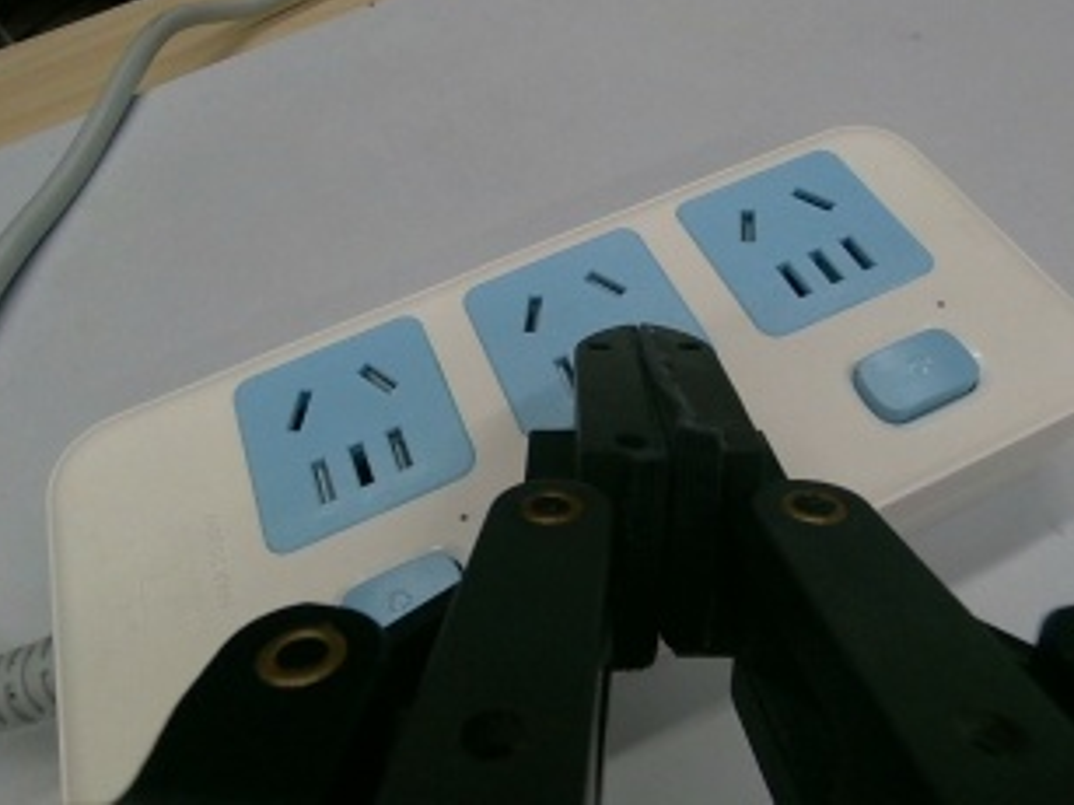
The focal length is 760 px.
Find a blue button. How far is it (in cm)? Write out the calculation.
Pixel: (921, 372)
Edge pixels: (900, 341), (932, 411)
Apparent span = √((932 - 900)² + (411 - 341)²) = 77 px
True span ≈ 1.2 cm
Distance from the camera = focal length · true span / apparent span = 760 · 1.2 / 77 = 11.8 cm
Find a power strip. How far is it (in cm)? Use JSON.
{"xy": [302, 477], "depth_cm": 11.8}
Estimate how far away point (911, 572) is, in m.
0.066
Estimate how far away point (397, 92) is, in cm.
21.5
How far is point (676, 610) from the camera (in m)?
0.081
